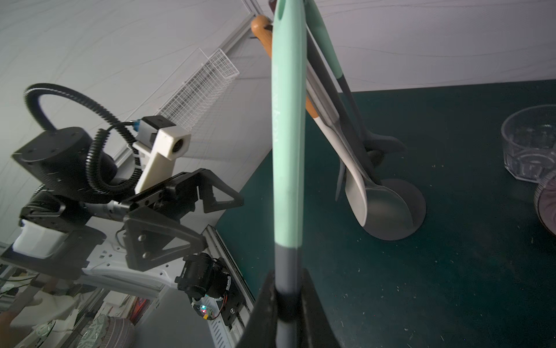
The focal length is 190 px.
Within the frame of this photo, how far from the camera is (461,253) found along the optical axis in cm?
32.3

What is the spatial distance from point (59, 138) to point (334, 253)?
489mm

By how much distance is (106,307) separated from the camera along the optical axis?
83.4 cm

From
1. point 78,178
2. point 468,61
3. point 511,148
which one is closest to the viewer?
point 78,178

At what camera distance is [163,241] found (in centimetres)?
23.1

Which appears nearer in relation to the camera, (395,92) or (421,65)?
(421,65)

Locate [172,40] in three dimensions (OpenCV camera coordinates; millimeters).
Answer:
(-366, -393, 635)

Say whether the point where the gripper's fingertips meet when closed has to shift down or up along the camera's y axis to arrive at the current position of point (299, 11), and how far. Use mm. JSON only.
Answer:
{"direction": "up", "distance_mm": 100}

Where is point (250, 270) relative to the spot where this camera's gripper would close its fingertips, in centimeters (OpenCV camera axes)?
(-9.8, 21.8, 46.2)

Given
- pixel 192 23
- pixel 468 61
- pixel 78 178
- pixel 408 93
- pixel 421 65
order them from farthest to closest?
pixel 192 23 > pixel 408 93 > pixel 421 65 > pixel 468 61 > pixel 78 178

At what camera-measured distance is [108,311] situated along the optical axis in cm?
81.5

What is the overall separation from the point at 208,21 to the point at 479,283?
937mm

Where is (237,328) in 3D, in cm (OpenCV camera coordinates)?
(-11.6, 35.9, 47.3)

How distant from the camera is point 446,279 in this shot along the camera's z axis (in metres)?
0.315

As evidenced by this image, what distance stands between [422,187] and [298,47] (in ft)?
1.518

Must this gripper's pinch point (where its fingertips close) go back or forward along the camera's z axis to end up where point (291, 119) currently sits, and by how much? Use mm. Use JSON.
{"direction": "back", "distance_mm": 27}

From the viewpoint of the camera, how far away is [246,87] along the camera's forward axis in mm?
799

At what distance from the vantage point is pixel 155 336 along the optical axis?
0.620 metres

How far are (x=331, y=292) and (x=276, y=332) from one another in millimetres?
382

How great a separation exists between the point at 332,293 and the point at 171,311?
1.857 ft

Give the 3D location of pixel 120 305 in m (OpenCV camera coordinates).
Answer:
(-0.666, 0.512, 0.788)

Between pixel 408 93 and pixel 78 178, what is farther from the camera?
pixel 408 93

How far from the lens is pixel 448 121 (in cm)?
47.3

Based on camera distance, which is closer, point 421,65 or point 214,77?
point 421,65

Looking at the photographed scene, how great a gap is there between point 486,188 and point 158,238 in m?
0.530

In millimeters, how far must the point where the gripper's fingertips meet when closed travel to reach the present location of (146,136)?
245

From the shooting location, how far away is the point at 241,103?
0.800 m
